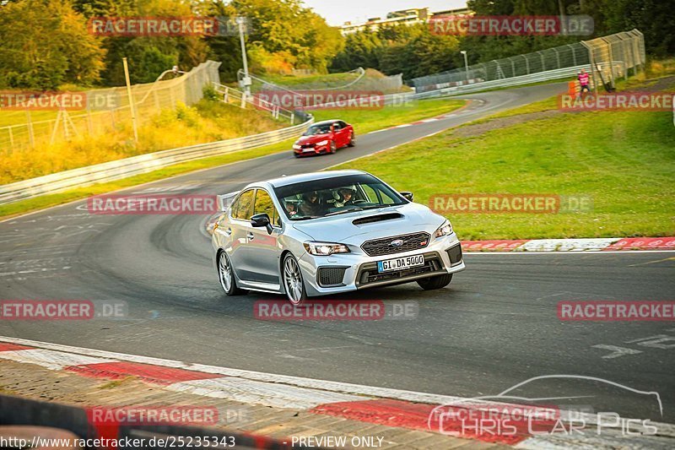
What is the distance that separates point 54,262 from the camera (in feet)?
61.5

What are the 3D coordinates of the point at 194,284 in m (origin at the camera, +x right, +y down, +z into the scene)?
(-2.29, 0.94, 14.11)

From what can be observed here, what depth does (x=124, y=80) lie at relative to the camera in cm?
7988

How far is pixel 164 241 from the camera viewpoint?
2089 centimetres

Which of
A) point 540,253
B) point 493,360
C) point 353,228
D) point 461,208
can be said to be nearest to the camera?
point 493,360

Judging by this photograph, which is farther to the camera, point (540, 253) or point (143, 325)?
point (540, 253)

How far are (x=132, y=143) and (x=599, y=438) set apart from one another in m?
43.1

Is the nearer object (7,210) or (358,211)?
(358,211)

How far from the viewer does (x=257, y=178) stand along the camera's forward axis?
108ft

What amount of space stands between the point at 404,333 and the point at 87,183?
30.7 meters

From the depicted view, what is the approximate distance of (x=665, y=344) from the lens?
6.78 m

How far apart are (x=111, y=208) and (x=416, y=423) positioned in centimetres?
2599

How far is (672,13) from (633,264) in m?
58.2

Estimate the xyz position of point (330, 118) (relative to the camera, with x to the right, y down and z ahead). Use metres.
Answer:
(-0.53, -7.86, 65.25)

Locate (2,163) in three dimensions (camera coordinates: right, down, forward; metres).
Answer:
(-14.68, -2.70, 38.72)

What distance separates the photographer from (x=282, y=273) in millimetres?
10852

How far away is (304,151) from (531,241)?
82.1ft

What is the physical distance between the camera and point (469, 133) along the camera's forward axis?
34.3 m

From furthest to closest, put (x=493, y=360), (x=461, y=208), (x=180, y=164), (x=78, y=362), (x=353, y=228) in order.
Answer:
(x=180, y=164) → (x=461, y=208) → (x=353, y=228) → (x=78, y=362) → (x=493, y=360)

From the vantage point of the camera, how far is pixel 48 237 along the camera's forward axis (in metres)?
23.5

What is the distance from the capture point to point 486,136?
32.7 meters

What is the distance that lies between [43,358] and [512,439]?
19.2 ft

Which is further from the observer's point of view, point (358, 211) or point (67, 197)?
point (67, 197)
